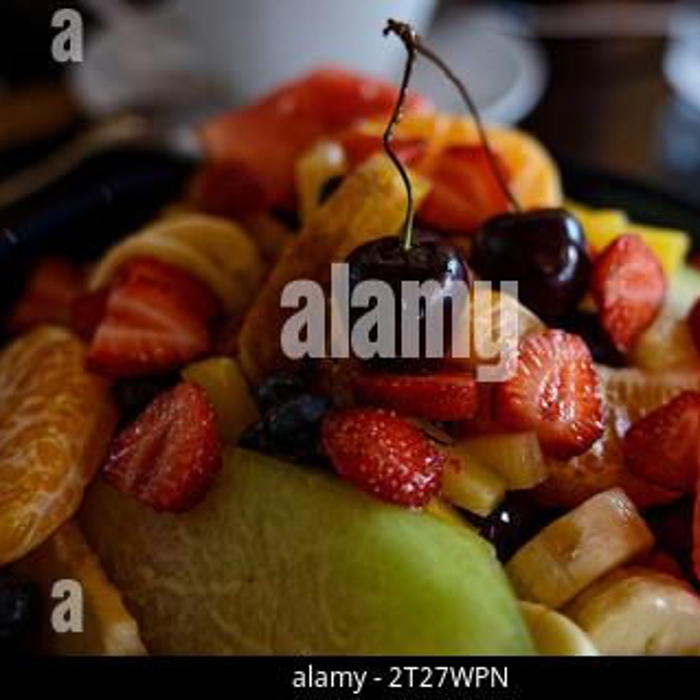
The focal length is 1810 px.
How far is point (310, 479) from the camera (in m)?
0.33
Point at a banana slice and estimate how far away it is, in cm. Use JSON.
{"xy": [648, 617], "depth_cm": 32.5}
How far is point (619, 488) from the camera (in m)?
0.35
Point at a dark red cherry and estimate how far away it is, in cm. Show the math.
Position in the image: (415, 271)
Edge pixels: (363, 244), (455, 314)
Apparent span = sqrt((455 - 363)^2 + (314 - 244)^2) = 116 px
True span: about 2.2 cm
Depth = focal length * true span / apparent span = 1810 * 2.2 / 116 = 34.3 cm
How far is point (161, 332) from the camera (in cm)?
37.4
